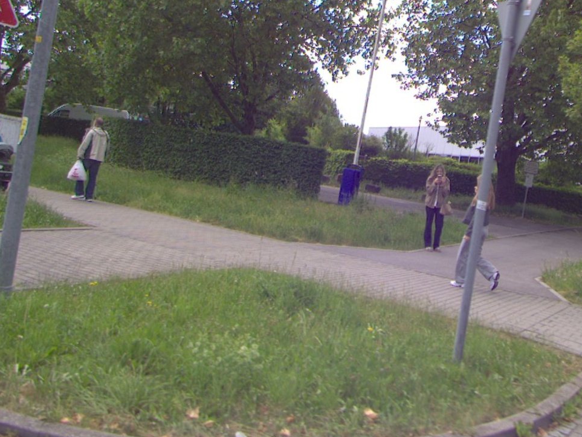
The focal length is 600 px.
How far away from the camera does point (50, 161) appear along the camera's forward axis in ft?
64.2

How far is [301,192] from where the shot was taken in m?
17.8

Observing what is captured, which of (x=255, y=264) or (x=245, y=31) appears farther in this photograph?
(x=245, y=31)

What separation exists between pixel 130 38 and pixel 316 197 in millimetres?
8083

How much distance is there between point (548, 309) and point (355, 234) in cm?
494

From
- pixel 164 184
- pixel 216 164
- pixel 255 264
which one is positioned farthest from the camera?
pixel 216 164

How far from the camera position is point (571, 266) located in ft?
34.5

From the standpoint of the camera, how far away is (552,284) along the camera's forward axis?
30.3 ft

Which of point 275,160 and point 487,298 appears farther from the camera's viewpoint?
point 275,160

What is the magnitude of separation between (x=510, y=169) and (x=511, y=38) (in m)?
20.0

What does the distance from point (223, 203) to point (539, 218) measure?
1313 centimetres

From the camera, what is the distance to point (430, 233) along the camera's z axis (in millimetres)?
11788

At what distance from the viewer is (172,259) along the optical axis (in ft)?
27.2

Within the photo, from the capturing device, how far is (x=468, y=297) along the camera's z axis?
7.62 metres

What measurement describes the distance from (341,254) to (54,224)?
4521mm

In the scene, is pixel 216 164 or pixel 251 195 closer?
pixel 251 195

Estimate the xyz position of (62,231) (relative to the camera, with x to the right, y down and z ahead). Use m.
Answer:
(-3.35, 0.17, 9.60)

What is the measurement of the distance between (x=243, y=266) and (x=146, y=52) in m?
12.3

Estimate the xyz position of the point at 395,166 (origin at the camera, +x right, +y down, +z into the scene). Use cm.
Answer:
(533, -252, 2994)

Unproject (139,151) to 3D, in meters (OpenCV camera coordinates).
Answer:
(-4.85, -2.12, 20.42)

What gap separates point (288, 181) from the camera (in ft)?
59.1

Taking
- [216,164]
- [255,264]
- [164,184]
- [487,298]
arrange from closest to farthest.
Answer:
[487,298]
[255,264]
[164,184]
[216,164]

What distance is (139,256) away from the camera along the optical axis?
8.20 m
